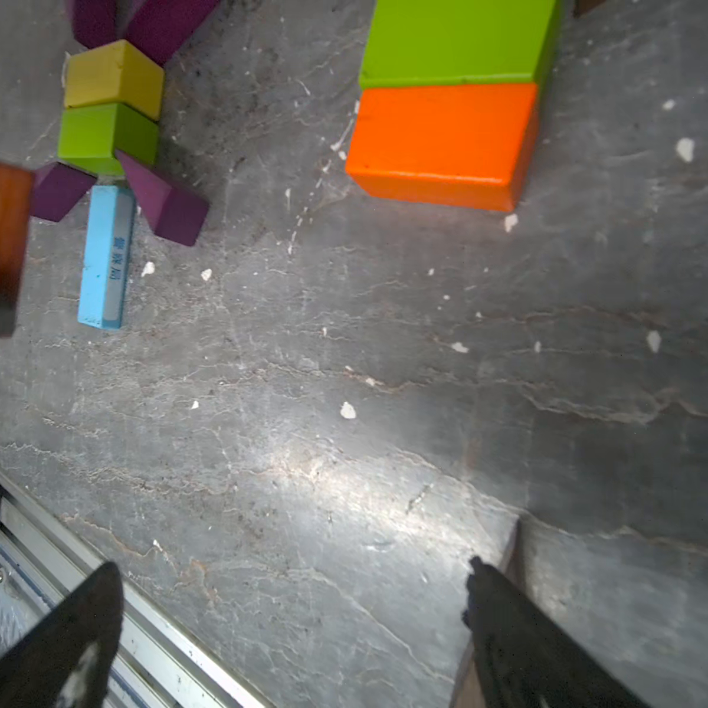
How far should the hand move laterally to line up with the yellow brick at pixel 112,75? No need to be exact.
left by 112 mm

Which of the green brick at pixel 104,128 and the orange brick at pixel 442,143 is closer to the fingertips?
the orange brick

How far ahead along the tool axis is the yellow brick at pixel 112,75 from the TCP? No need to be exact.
about 207 mm

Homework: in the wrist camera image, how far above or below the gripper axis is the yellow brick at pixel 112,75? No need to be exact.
up by 120 mm

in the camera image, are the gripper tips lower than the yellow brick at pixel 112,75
yes

